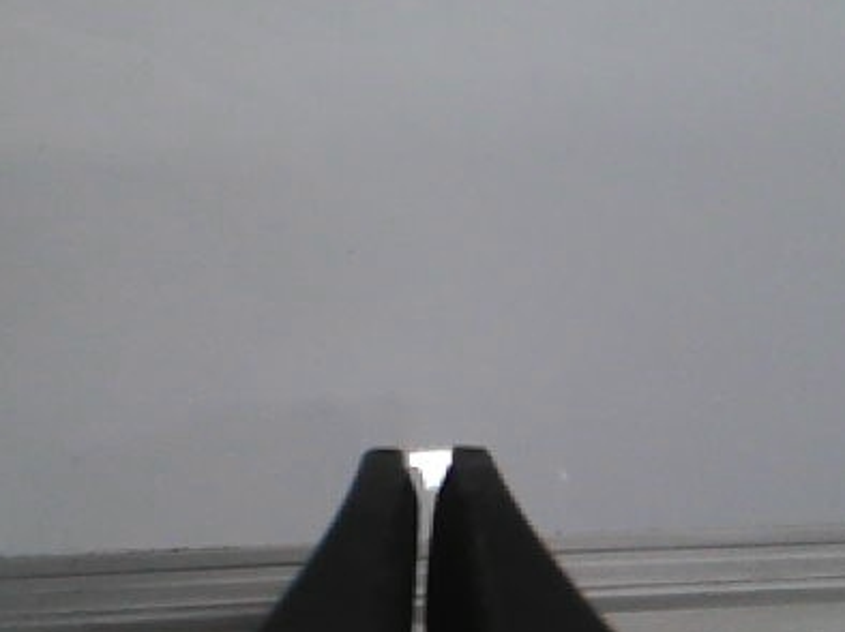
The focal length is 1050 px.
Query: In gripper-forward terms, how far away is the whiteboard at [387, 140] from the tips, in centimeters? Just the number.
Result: 6.5
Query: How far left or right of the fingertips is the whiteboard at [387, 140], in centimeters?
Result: left 0.6
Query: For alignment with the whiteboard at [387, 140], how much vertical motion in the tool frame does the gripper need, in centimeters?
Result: up 2.6
